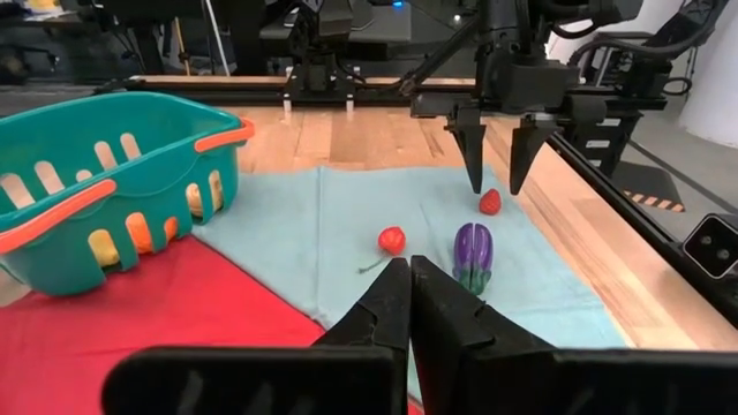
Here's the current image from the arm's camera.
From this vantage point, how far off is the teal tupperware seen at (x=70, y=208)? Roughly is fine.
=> 24 cm.
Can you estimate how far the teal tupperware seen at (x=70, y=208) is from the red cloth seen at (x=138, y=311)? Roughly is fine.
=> 9 cm.
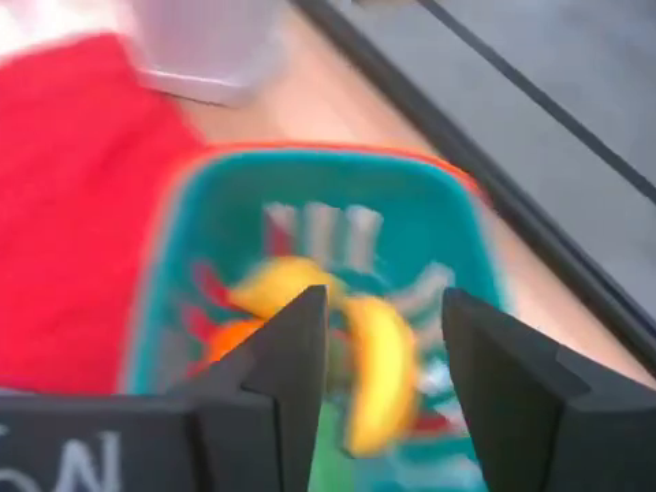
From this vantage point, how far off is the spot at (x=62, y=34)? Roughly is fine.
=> 39 cm.
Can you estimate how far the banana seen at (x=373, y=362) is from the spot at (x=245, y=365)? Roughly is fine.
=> 20 cm.
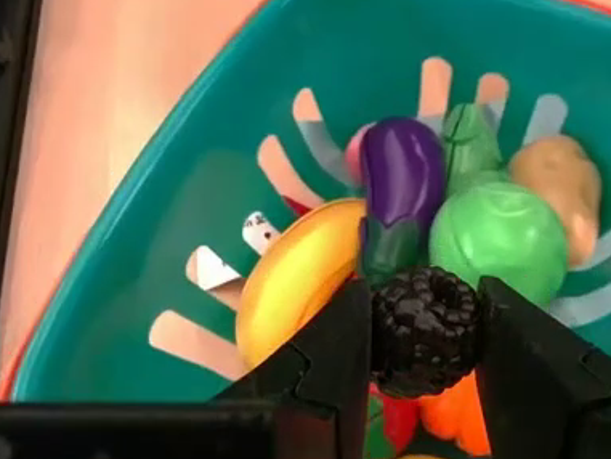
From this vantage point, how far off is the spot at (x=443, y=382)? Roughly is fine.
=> 9 cm.
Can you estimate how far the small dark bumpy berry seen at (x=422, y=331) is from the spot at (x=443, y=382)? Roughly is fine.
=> 1 cm.
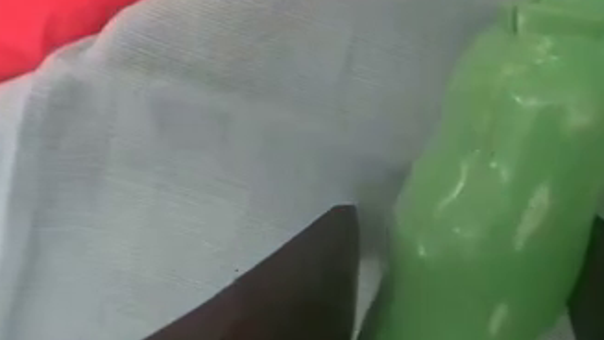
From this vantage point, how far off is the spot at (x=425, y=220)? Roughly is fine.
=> 9 cm.
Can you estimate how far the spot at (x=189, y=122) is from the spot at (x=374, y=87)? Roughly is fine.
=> 4 cm.
